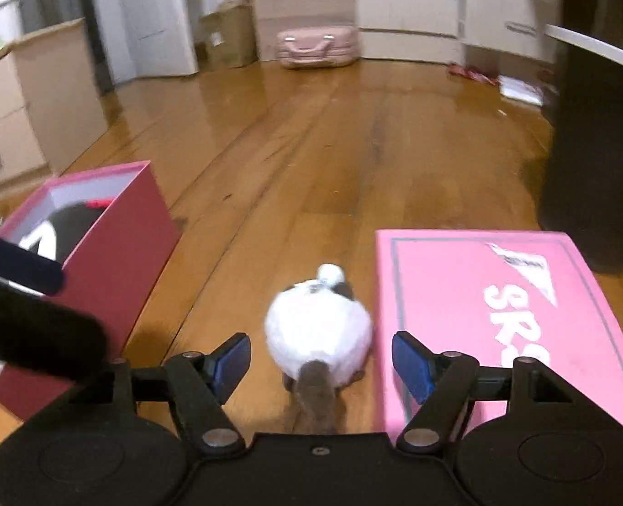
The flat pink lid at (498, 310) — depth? I'd say 210 millimeters.
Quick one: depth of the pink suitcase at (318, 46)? Close to 968 millimeters.
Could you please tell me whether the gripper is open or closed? It is open.
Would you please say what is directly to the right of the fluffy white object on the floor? A flat pink box or lid with white lettering is next to it on the right.
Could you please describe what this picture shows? A black gripper with blue pads faces a small fluffy white object on a wooden floor, with pink boxes on either side and furniture in the background.
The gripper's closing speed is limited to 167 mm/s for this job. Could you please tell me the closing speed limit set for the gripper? The gripper's closing speed limit is 167 mm/s.
